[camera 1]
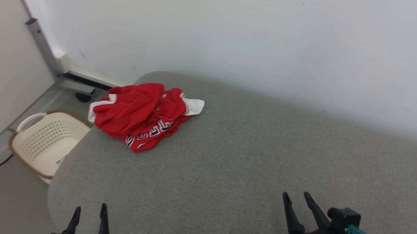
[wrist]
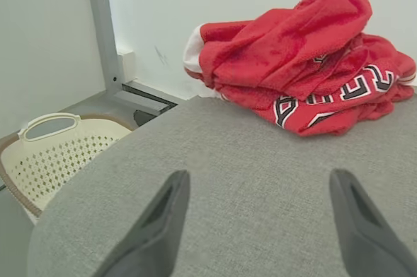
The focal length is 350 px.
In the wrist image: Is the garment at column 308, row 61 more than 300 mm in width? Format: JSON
{"value": false}
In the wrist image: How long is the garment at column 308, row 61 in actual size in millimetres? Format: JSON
{"value_mm": 194}
